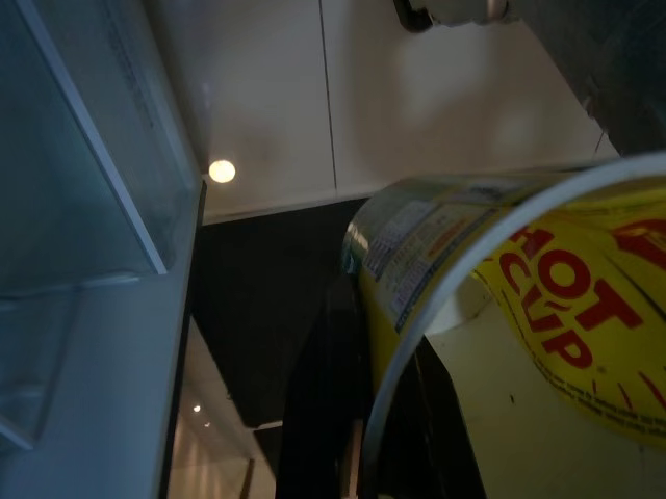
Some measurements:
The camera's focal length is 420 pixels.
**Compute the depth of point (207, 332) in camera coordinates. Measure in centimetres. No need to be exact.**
About 93 centimetres.

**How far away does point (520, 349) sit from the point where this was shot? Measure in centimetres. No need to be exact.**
About 15 centimetres.

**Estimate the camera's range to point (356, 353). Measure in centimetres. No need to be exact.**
About 7 centimetres.

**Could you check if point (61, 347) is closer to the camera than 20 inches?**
Yep.

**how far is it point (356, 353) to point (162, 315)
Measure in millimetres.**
About 412 millimetres.

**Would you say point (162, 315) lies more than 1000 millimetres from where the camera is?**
Nope.

